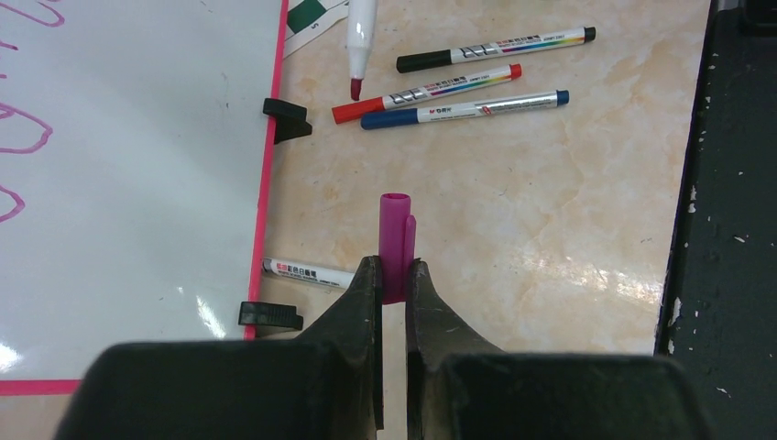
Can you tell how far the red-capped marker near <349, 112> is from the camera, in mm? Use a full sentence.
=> The red-capped marker near <349, 112> appears at a camera distance of 296 mm.
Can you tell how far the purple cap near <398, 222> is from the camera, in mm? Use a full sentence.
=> The purple cap near <398, 222> appears at a camera distance of 136 mm.
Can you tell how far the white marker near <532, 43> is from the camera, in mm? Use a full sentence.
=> The white marker near <532, 43> appears at a camera distance of 280 mm.
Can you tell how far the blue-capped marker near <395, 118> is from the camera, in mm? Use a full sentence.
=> The blue-capped marker near <395, 118> appears at a camera distance of 283 mm.
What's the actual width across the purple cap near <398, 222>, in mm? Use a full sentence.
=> The purple cap near <398, 222> is roughly 12 mm across.
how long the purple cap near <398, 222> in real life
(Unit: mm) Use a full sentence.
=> Along its longest axis, the purple cap near <398, 222> measures 40 mm.
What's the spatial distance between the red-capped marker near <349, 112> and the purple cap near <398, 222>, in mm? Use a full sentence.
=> The actual distance between the red-capped marker near <349, 112> and the purple cap near <398, 222> is close to 183 mm.
